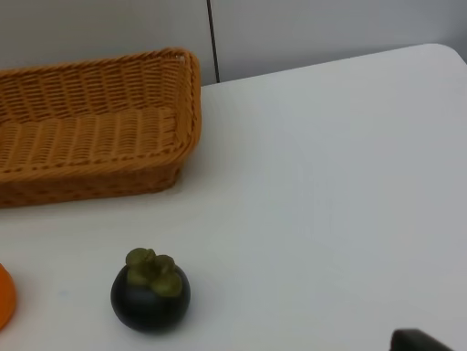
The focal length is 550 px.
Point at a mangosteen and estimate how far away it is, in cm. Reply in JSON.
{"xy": [151, 294], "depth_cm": 40.9}
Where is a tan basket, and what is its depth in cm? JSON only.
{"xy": [98, 128], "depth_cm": 66.4}
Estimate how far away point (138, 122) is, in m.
0.658
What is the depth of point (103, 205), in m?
0.557
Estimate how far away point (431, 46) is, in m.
0.676
